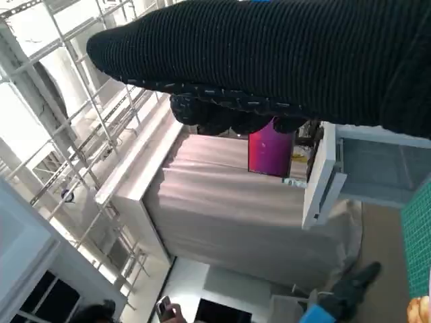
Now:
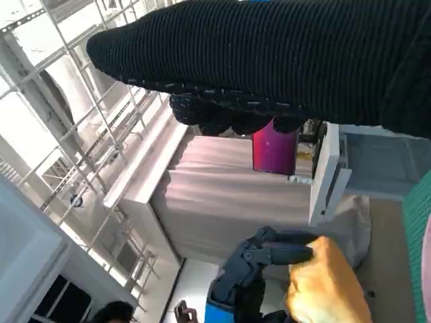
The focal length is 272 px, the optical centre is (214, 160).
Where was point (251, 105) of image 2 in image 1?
on the gripper
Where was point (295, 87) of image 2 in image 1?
on the gripper
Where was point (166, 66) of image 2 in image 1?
on the gripper
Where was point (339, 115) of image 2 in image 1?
on the gripper
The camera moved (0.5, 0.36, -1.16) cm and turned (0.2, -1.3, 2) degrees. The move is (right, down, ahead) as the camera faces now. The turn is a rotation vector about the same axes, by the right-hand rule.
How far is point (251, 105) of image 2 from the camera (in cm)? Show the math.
In image 1: it moves with the camera, so can't triangulate
Depth by eye ≈ 7.8 cm
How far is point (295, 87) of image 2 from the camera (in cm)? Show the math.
In image 1: it moves with the camera, so can't triangulate
Depth by eye ≈ 6.9 cm
